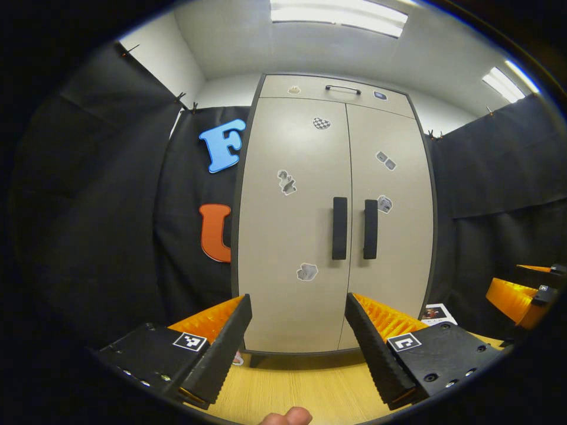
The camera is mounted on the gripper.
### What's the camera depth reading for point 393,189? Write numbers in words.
Thirty-nine centimetres.

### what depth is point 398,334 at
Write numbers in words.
Seven centimetres.

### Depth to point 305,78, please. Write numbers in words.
Forty-four centimetres.

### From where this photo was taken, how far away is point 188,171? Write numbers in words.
Eighty-five centimetres.

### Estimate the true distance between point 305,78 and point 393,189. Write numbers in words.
Forty-seven centimetres.

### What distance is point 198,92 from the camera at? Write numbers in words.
Ninety-eight centimetres.

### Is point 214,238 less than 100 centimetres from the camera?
Yes.

